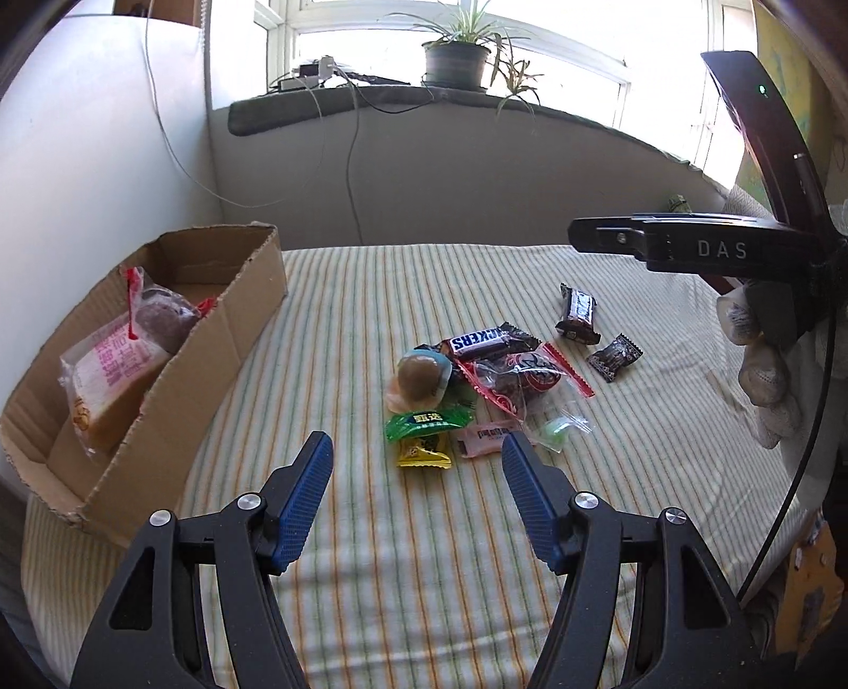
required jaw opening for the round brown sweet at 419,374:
26 mm
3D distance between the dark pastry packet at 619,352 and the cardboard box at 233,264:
351 mm
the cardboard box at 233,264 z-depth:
265 mm
